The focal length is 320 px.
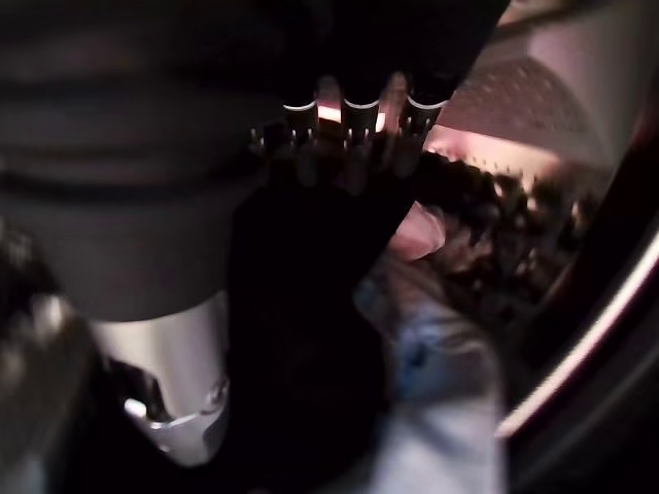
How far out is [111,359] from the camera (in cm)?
7.4

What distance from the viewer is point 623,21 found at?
113 mm

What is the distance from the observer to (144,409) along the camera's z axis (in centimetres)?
8.0

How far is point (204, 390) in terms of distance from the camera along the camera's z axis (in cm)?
8.2

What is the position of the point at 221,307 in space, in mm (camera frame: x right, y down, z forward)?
(-22, 10, 76)

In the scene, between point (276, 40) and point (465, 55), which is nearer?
point (276, 40)

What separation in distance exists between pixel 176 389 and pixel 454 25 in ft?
0.323

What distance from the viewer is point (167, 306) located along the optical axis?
0.066 meters

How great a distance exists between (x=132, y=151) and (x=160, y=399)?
5.9 centimetres

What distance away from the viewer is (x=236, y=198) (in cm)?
6.1

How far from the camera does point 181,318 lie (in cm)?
6.9

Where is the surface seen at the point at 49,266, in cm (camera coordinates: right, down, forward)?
(-4.9, 0.1, 6.0)

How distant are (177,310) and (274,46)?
52 millimetres

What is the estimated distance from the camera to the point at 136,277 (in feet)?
0.198

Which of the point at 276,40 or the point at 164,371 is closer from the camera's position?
the point at 276,40

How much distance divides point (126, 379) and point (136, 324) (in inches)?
0.74

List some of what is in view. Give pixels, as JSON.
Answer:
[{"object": "dark garment", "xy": [309, 341]}]

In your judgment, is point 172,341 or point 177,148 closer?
point 177,148
